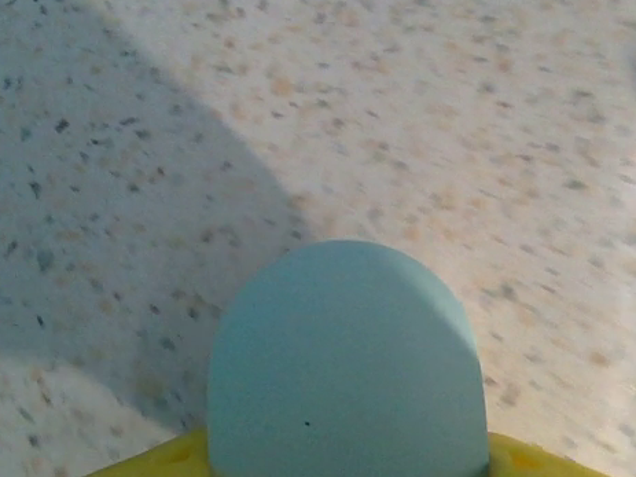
farther object (the pale blue case at pixel column 345, row 410 | point column 154, row 198): Point column 154, row 198.
camera-to-point column 268, row 245 distance: 4.3 inches.
point column 125, row 437 observed depth: 4.1 inches.
depth of point column 201, row 363: 4.2 inches.
camera depth of point column 55, row 110: 4.4 inches.
point column 94, row 180 distance from lens: 4.4 inches.
lens-to-point column 506, row 85 distance: 4.4 inches.
